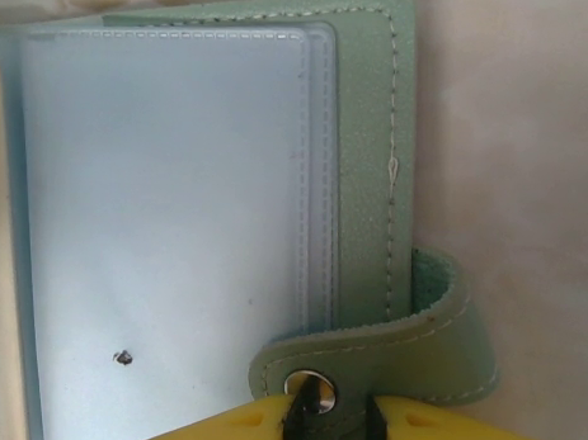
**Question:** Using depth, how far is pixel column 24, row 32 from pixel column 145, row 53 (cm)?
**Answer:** I'd say 3.1 cm.

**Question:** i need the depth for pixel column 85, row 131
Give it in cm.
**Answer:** Pixel column 85, row 131 sits about 9.8 cm away.

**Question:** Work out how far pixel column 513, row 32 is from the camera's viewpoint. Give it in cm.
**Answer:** The depth is 7.8 cm.

